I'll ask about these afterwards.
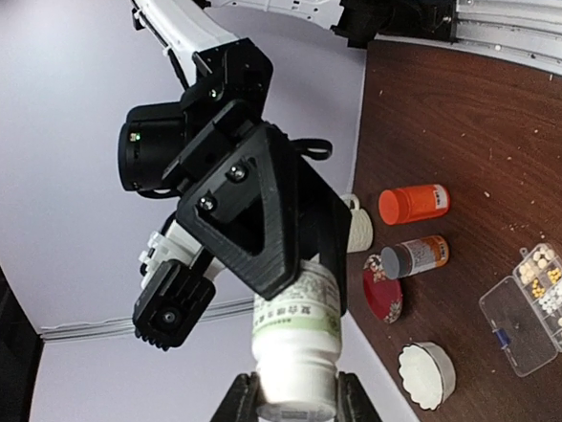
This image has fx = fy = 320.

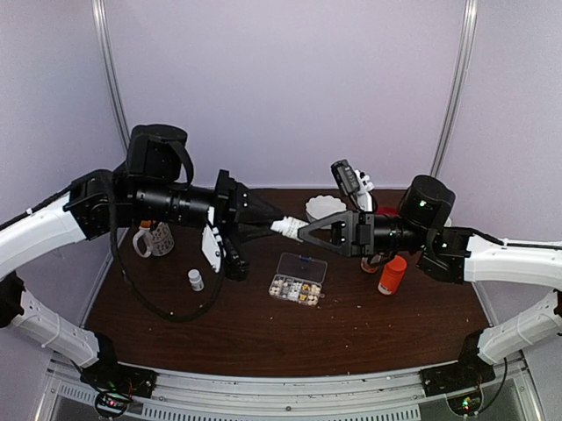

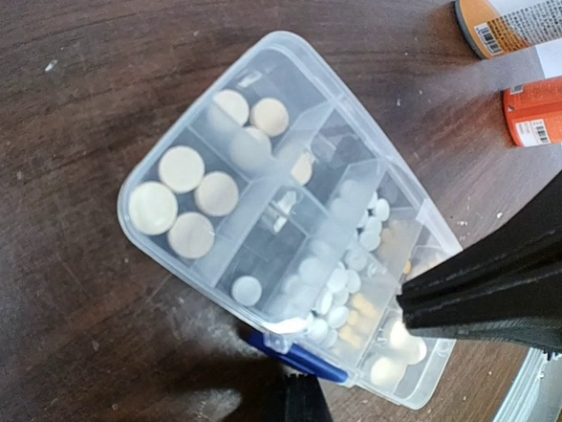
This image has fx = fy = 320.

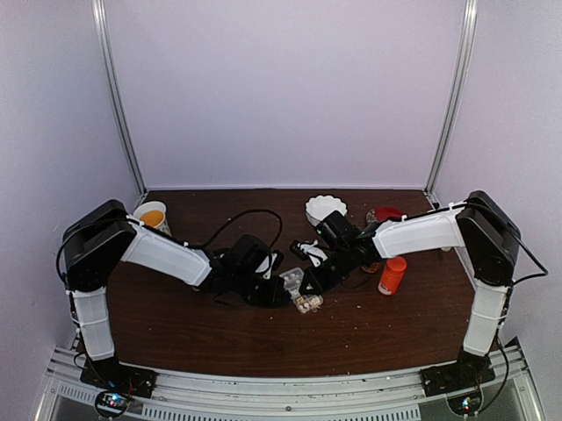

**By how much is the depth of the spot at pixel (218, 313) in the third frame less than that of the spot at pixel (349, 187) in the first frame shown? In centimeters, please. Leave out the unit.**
74.3

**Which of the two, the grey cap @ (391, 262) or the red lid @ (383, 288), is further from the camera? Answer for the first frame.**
red lid

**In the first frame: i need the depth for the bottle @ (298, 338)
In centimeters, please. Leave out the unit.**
8.9

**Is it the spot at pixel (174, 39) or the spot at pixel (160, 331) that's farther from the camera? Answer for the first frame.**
spot at pixel (174, 39)

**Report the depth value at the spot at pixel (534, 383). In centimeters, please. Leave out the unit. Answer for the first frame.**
30.0

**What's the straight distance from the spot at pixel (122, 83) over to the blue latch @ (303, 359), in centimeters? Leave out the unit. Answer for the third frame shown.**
8.9

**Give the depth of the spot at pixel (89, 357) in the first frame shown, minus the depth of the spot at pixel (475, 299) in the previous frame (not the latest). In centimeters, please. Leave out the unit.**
68.5

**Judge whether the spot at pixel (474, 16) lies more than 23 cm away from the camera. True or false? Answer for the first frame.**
true

